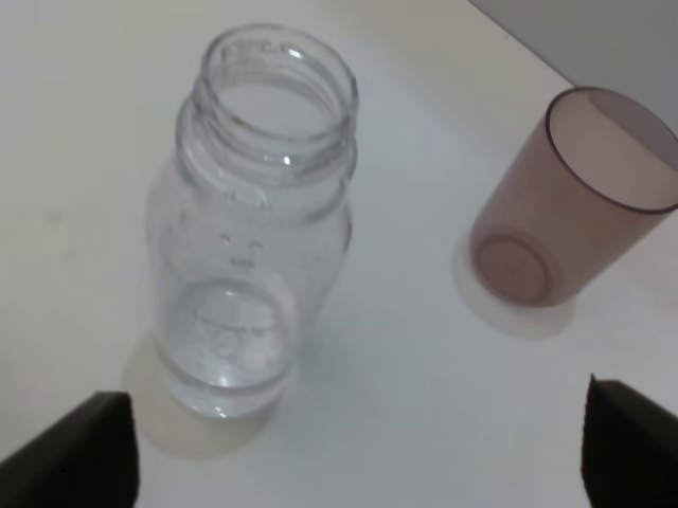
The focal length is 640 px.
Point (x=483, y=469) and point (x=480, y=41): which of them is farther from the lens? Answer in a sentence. Point (x=480, y=41) lies farther out.
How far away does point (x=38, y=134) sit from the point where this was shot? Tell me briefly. Estimated at 13.0 inches.
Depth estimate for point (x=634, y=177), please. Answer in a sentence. It's about 12.9 inches away.
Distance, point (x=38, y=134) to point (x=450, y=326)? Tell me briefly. Looks like 9.1 inches.
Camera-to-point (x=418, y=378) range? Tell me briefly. Maybe 12.3 inches.
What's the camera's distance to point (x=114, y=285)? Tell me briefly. Maybe 11.8 inches.
